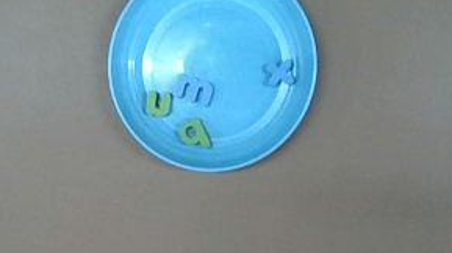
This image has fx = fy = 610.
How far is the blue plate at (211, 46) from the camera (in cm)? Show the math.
Actual span ≈ 19.8 cm
Edge pixels: (110, 64), (316, 64)
Span in pixels = 316 - 110 = 206 px
Distance from the camera = focal length * actual span / span in pixels = 610 * 19.8 / 206 = 58.6 cm
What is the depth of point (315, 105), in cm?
59.9
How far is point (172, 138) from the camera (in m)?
0.605
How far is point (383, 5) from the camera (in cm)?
57.9
